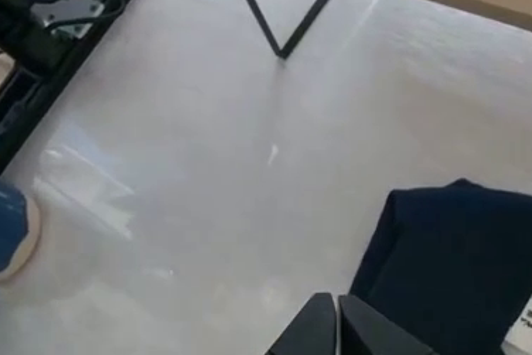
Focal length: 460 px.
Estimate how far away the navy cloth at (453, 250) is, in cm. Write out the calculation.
Actual span ≈ 11.3 cm
Edges: (383, 209), (531, 296)
Span in the image = √((531 - 383)² + (296 - 209)²) = 172 px
Distance = focal length × actual span / span in the image = 460 × 11.3 / 172 = 30.2 cm
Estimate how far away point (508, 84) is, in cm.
38.1
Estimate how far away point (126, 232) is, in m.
0.457
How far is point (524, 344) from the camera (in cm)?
31.6
